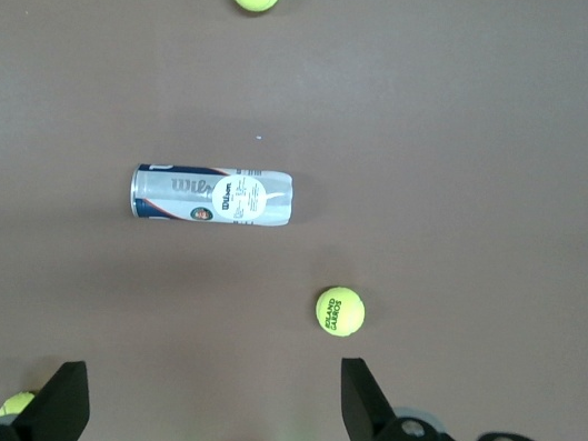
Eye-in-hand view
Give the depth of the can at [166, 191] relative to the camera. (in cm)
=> about 56.0 centimetres
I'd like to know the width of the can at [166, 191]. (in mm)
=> about 71 millimetres
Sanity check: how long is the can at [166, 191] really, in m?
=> about 0.208 metres
